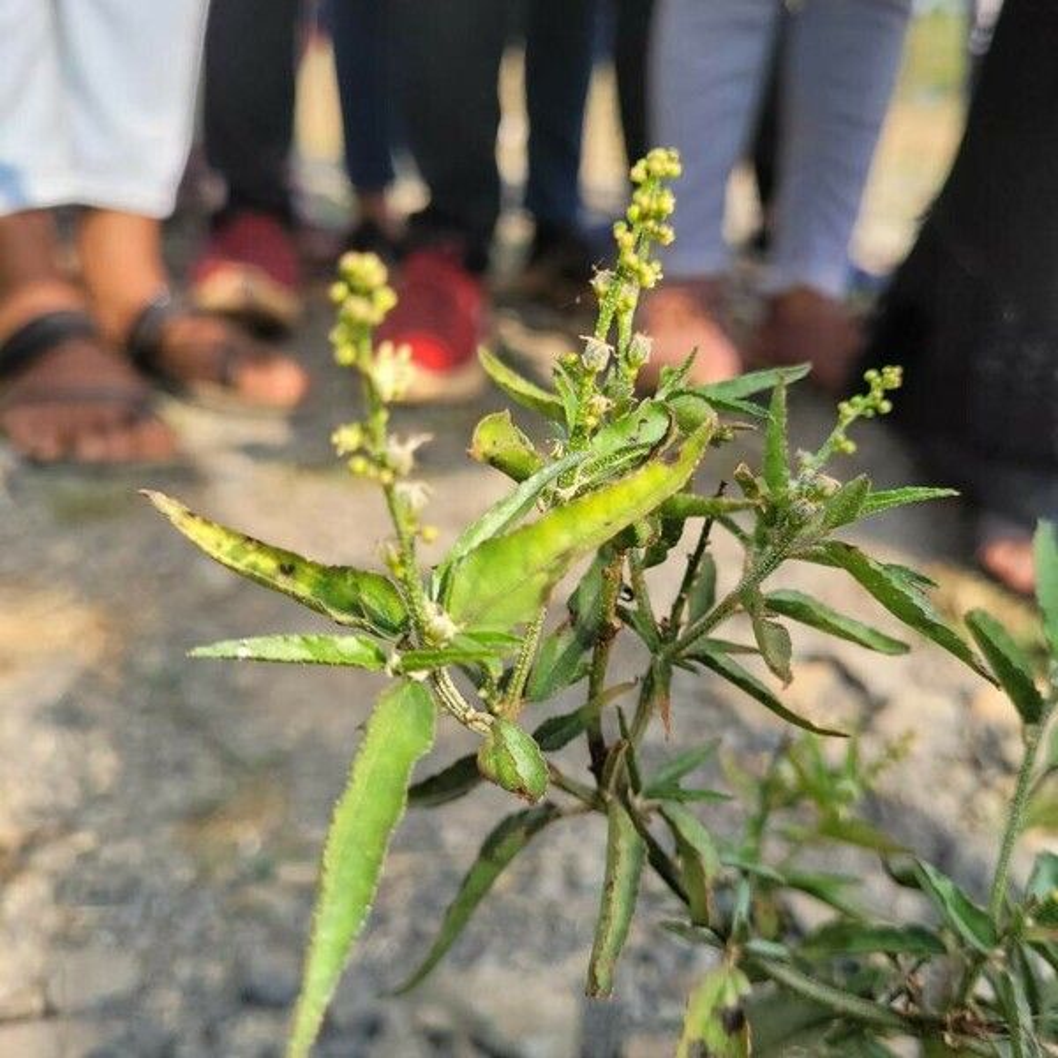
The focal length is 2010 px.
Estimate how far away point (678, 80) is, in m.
1.711
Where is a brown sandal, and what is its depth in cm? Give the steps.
Pixel: (221, 357)
Edges: (133, 323), (295, 404)
Size in pixels = sqrt((295 - 133)**2 + (404 - 323)**2) = 181 px
True size ~ 15.8 cm
Distance = focal length * true size / size in pixels = 2010 * 15.8 / 181 = 175.5 cm
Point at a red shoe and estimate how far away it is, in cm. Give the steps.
Pixel: (439, 327)
Edges: (431, 249), (447, 402)
Size in pixels = sqrt((447 - 431)**2 + (402 - 249)**2) = 154 px
True size ~ 14.2 cm
Distance = focal length * true size / size in pixels = 2010 * 14.2 / 154 = 185.3 cm
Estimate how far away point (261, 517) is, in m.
1.536
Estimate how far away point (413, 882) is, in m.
1.155
